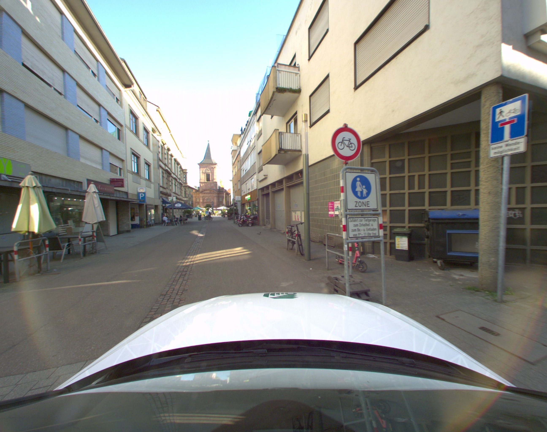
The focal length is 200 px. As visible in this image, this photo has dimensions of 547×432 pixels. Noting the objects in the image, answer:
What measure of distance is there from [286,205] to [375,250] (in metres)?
7.76

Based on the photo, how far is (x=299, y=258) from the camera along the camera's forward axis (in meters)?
6.55

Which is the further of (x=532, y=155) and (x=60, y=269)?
(x=60, y=269)

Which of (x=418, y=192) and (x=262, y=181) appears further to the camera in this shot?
(x=262, y=181)

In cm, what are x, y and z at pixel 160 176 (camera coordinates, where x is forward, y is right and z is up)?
(2925, -1673, 546)

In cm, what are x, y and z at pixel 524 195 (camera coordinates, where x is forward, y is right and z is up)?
(506, 611, 48)

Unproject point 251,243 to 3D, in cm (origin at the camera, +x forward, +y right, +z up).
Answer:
(993, -127, -139)

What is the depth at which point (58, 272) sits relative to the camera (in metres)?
5.59

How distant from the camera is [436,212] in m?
5.09

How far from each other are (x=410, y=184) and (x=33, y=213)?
34.4 ft

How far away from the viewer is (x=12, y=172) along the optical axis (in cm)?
639

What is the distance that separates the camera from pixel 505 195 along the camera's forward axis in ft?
17.2

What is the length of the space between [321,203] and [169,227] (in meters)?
18.3

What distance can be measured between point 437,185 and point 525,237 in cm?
223

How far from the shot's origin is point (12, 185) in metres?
6.38

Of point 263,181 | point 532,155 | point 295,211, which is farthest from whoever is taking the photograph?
point 263,181

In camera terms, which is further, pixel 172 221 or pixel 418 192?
pixel 172 221

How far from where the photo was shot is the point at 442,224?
4921 millimetres

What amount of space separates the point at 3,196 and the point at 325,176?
11.6 meters

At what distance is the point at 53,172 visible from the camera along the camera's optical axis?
9107 mm

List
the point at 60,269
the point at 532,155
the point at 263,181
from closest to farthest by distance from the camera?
the point at 532,155
the point at 60,269
the point at 263,181

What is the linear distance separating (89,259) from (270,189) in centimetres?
1211

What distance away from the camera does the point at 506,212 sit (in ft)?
17.2
